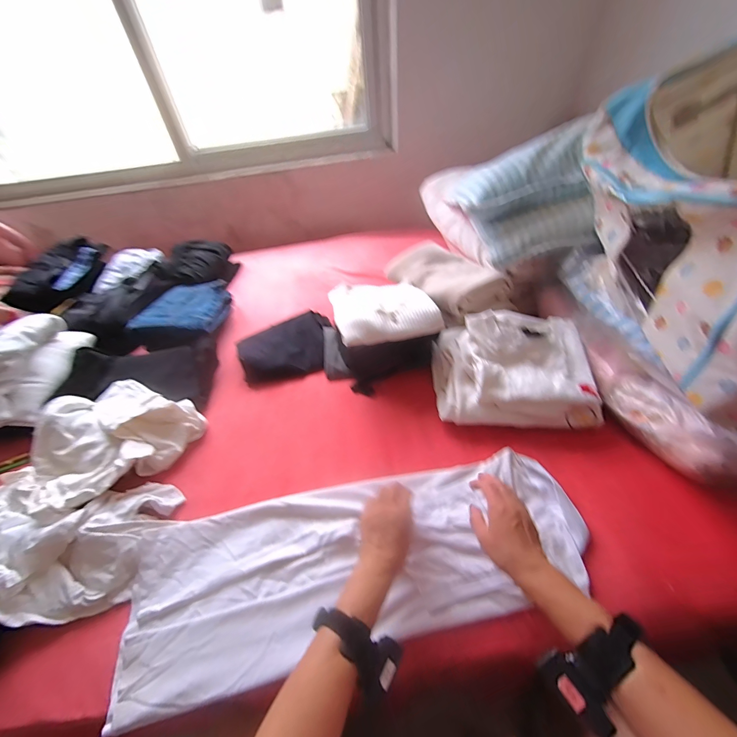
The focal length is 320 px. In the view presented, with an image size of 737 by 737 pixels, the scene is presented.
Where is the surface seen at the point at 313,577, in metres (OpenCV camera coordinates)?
(-0.088, 0.334, 0.520)

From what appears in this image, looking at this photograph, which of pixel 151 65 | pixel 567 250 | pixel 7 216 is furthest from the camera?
pixel 7 216

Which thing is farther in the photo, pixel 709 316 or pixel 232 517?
pixel 232 517

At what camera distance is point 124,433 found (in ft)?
2.104

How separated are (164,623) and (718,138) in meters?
1.254

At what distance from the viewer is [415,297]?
762mm

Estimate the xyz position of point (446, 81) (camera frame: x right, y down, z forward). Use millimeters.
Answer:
(279, -1031, 1167)

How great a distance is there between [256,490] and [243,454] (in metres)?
0.091

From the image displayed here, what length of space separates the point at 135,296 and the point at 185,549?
2.663 ft

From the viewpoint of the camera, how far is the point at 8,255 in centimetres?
131.8

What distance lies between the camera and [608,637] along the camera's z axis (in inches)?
13.13

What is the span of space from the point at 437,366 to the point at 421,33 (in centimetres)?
114.5

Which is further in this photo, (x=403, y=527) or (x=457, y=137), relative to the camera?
(x=457, y=137)

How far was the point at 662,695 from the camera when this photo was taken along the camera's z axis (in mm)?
291

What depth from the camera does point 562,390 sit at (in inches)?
25.21

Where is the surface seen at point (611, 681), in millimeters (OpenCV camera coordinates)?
(239, 309, 320)

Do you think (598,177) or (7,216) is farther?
(7,216)

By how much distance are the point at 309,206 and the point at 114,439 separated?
1.160 metres

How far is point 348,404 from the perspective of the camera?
75.0cm

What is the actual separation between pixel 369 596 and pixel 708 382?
547 mm

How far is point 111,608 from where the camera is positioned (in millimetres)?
522

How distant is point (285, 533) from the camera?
564 mm

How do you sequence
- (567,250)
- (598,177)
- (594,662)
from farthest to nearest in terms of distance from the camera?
(567,250) > (598,177) > (594,662)
